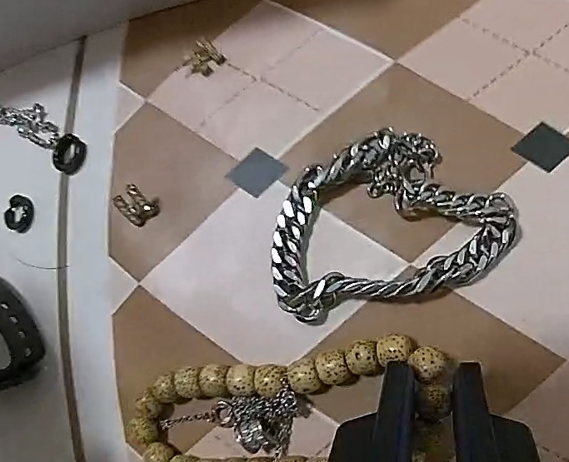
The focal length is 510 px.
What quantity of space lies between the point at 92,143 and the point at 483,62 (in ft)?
0.44

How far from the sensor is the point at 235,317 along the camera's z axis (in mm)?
149

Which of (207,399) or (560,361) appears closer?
(560,361)

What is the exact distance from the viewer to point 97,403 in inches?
6.31

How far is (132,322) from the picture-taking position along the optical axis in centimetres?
15.9

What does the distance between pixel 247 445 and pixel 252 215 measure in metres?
0.07

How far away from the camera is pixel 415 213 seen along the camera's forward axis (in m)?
0.14

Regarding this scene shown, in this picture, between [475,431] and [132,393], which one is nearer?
[475,431]

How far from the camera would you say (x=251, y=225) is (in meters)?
0.15

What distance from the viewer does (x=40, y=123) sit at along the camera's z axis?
7.21 inches

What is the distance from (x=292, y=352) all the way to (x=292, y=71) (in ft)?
0.28

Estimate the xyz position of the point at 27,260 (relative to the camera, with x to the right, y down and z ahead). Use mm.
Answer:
(-98, 10, 177)

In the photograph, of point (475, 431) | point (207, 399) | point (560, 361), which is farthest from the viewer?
point (207, 399)

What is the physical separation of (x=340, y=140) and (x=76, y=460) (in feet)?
0.47

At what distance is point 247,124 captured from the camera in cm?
15.6

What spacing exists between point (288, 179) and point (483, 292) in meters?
0.06

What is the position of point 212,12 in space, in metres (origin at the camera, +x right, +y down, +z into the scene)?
(-0.029, -0.074, 0.167)

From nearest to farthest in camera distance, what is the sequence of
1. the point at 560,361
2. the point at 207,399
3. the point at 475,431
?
1. the point at 475,431
2. the point at 560,361
3. the point at 207,399

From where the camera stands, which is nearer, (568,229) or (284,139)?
(568,229)

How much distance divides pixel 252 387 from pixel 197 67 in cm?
10.2

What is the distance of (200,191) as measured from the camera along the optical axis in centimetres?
15.8

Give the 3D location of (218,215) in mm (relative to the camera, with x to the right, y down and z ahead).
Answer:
(-20, -5, 155)

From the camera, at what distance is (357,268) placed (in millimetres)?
140
